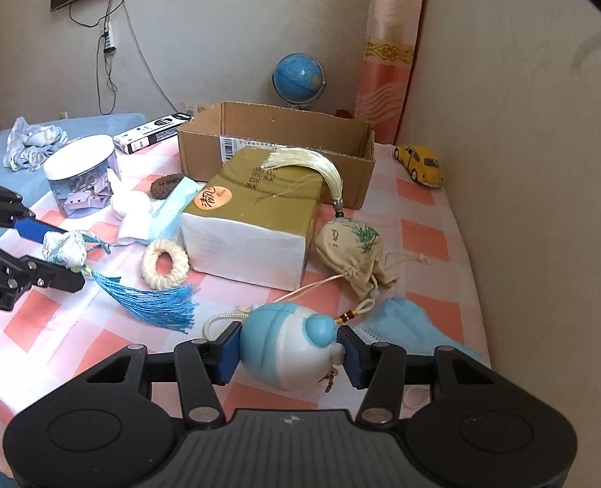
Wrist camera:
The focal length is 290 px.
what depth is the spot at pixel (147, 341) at 0.180 m.
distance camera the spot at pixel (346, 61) 1.074 m.
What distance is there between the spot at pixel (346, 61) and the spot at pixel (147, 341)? 1.276 m.
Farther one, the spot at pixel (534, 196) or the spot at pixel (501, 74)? The spot at pixel (501, 74).
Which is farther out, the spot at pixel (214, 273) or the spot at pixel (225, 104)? The spot at pixel (225, 104).
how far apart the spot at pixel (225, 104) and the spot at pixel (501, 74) 0.385 m.
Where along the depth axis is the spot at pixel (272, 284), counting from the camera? 0.226 m.
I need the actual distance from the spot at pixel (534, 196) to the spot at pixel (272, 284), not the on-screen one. 0.238 m.
